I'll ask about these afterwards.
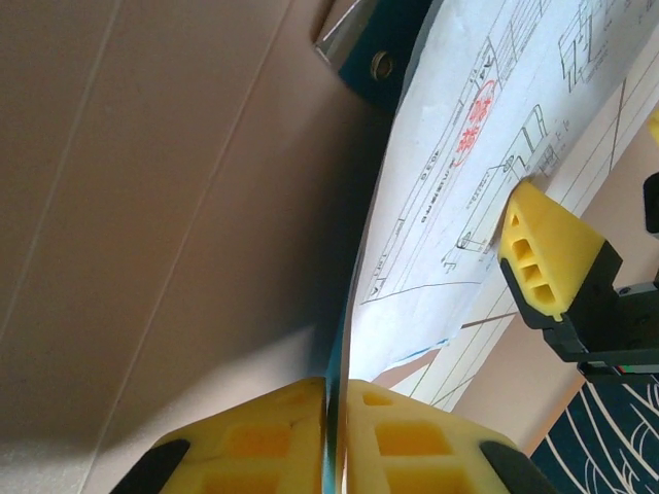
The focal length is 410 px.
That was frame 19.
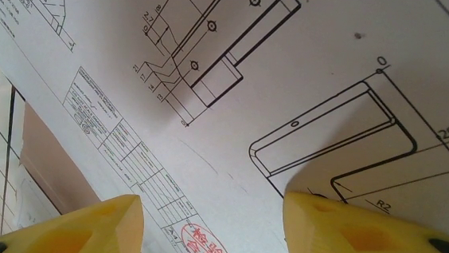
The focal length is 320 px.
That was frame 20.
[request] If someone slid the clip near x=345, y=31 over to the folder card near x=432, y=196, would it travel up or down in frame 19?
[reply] Down.
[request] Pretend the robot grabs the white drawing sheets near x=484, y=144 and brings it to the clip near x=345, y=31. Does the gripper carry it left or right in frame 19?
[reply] Left.
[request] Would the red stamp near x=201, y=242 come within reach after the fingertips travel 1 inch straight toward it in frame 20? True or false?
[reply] False.
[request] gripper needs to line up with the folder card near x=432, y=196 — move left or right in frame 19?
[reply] Right.
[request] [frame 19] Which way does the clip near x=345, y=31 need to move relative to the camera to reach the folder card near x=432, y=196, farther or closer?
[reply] Farther.
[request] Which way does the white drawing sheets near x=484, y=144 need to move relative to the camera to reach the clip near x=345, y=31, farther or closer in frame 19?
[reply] Closer.
